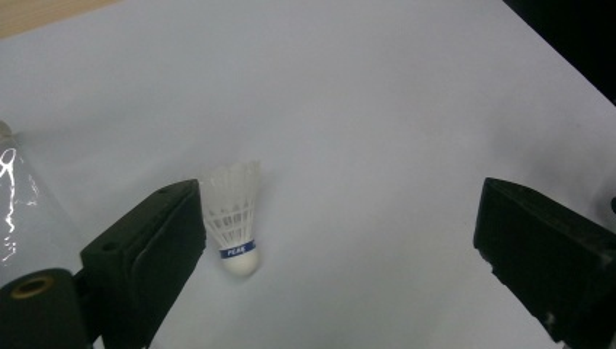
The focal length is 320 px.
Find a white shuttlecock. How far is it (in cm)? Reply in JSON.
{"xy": [230, 188], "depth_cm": 20.7}
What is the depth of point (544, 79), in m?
0.405
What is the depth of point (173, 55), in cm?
28.6
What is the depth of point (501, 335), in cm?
27.4
